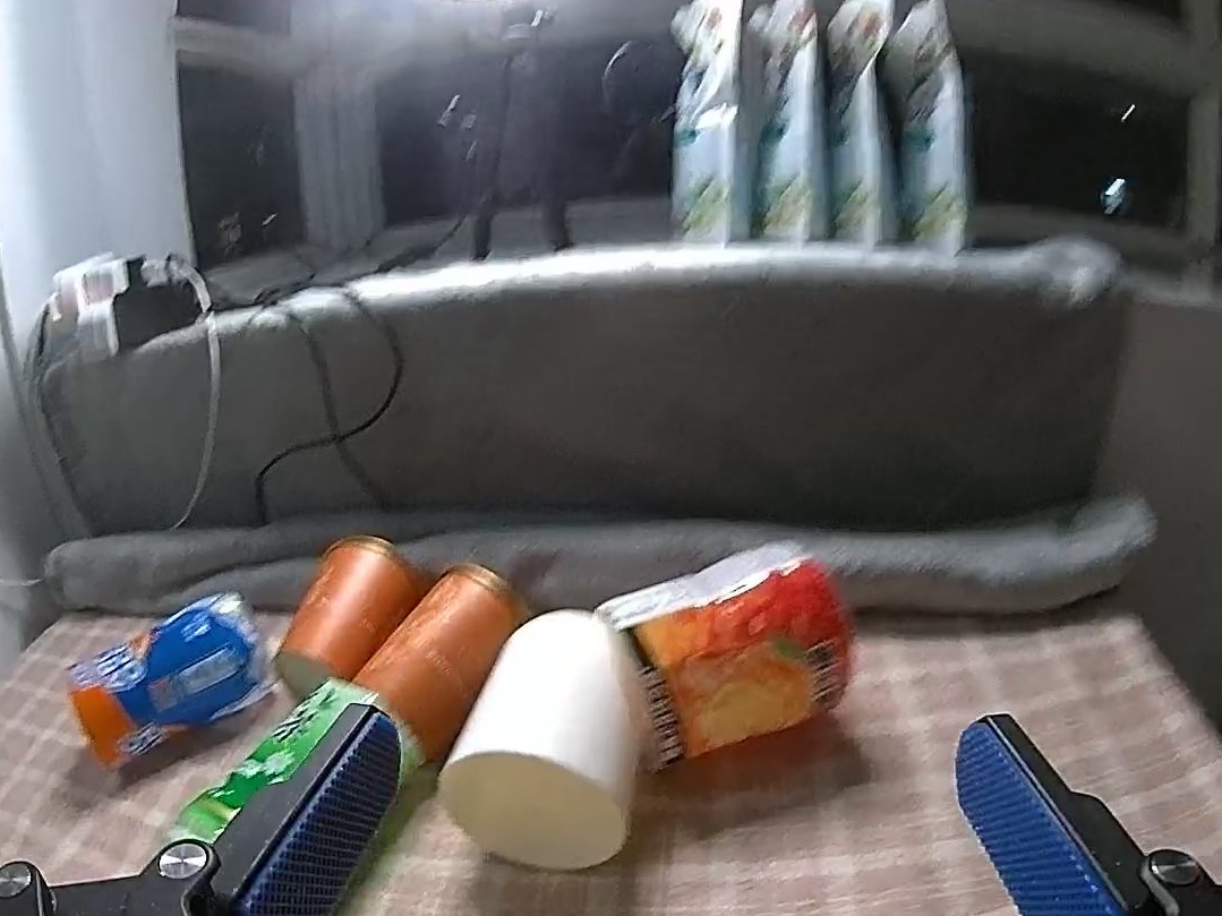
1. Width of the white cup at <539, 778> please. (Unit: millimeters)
Around 67 mm.
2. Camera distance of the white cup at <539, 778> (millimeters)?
Around 234 mm.
